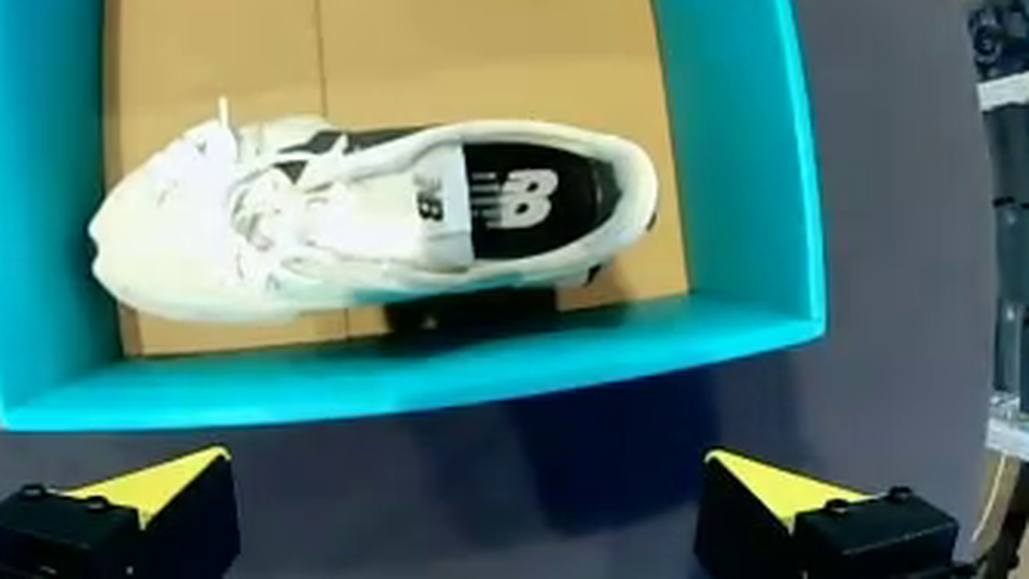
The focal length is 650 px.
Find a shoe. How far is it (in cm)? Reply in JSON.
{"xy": [288, 217], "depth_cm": 28.4}
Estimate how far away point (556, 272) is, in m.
0.292
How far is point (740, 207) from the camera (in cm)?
31.8
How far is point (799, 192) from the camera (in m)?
0.262
